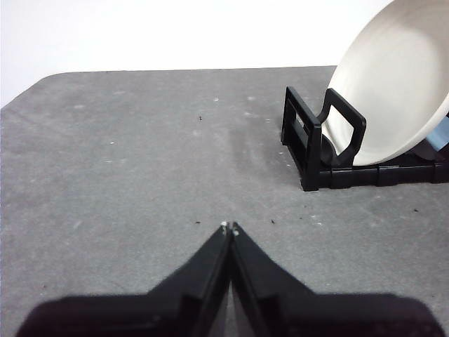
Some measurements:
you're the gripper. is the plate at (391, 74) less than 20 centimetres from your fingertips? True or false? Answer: false
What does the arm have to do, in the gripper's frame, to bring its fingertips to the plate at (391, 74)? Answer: right: 18.7 centimetres, then up: 4.5 centimetres, then forward: 27.0 centimetres
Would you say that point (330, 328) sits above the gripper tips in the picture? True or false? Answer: false
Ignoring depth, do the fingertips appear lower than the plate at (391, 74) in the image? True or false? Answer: true
